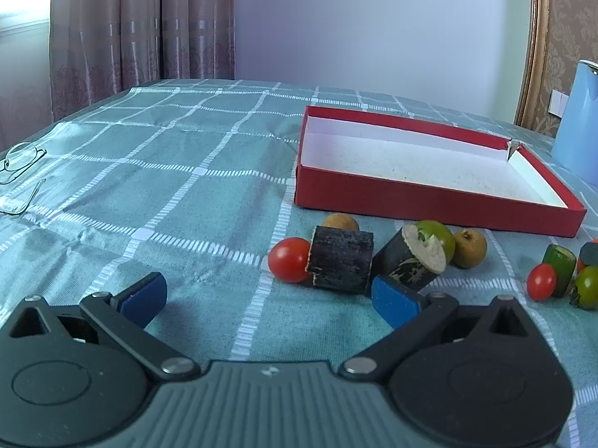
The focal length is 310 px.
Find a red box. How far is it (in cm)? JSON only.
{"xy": [363, 163], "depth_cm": 31.8}
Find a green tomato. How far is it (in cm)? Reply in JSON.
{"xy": [428, 229], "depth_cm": 17.7}
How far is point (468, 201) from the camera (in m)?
0.209
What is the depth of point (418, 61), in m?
1.007
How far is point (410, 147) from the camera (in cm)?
36.5
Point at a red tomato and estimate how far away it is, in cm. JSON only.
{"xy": [289, 257], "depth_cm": 16.8}
